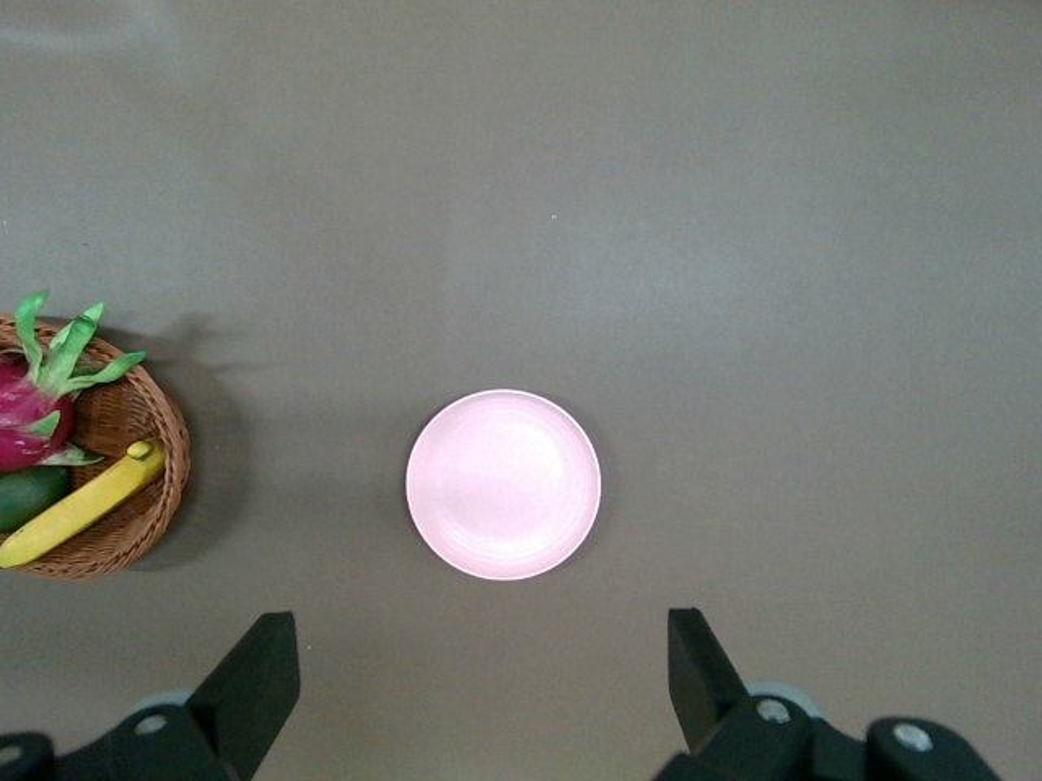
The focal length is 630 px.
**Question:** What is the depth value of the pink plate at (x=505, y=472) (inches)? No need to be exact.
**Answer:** 26 in.

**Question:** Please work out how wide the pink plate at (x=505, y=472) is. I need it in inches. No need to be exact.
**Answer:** 8 in.

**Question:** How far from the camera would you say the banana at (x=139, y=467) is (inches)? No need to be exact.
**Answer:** 24 in.

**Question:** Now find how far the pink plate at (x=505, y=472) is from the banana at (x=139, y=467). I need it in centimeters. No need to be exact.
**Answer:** 36 cm.

